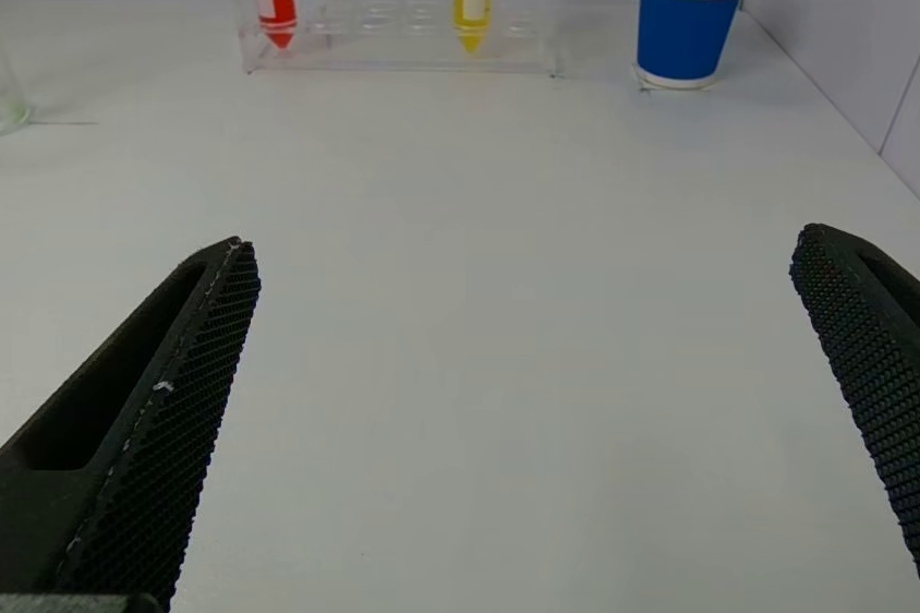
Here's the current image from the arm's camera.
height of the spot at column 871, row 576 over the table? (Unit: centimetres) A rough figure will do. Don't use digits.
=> zero centimetres
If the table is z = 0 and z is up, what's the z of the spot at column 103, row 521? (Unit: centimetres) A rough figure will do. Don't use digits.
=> fifteen centimetres
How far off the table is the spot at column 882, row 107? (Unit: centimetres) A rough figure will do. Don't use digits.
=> two centimetres
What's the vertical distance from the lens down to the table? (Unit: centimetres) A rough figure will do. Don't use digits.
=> twenty-one centimetres
